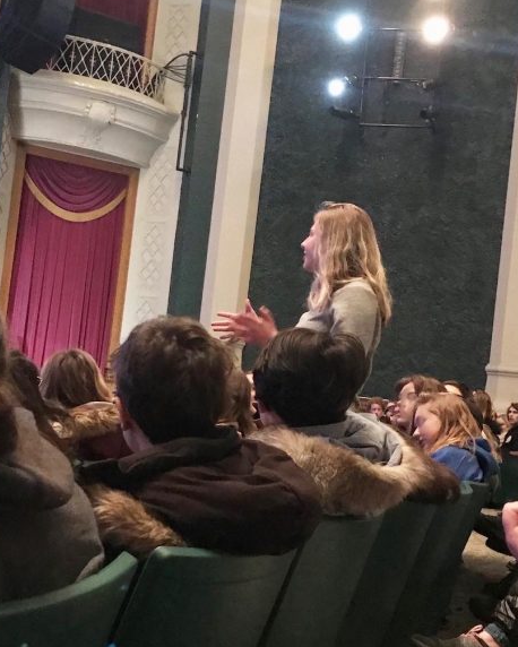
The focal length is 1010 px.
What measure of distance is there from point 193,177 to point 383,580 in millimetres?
7271

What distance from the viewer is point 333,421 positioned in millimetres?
2170

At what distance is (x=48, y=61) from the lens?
779 cm

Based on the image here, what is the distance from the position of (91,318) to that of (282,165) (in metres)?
2.27

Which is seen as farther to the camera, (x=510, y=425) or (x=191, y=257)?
(x=191, y=257)

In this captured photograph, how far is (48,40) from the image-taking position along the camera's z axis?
7.04m

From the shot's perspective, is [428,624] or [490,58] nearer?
[428,624]

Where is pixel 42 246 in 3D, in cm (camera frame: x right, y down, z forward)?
(-195, -70, 903)

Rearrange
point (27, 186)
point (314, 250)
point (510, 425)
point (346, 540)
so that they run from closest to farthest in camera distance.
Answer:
point (346, 540) → point (314, 250) → point (510, 425) → point (27, 186)

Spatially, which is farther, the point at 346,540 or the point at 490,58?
the point at 490,58

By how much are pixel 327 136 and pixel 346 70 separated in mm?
630

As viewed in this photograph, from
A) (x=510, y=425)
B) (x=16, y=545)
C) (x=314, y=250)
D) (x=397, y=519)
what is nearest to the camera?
(x=16, y=545)

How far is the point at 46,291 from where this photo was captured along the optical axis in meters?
9.10

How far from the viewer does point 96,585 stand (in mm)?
1103

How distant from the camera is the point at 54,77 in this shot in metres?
8.47

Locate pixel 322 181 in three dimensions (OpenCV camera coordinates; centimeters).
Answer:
(59, -132, 939)

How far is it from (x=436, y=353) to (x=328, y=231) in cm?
653

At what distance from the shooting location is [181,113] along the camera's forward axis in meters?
9.35

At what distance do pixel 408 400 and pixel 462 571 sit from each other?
972 millimetres

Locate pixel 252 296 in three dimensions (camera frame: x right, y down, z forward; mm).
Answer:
(-59, -246, 9361)

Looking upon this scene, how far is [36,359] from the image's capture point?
9110 mm

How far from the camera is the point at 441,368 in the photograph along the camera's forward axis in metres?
9.13

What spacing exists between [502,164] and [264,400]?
7.39 m
